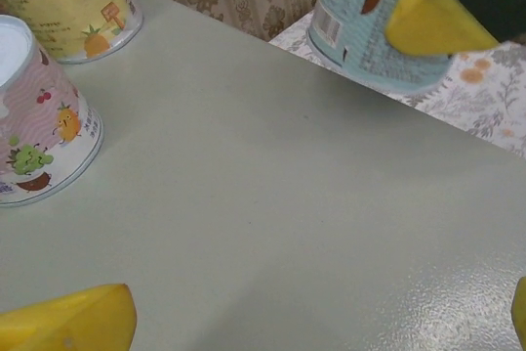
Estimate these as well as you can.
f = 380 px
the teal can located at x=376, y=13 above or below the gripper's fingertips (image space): Above.
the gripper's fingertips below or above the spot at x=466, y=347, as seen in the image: Above.
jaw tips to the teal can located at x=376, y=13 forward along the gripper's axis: 9.4 cm.
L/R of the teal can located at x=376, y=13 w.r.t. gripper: Right.
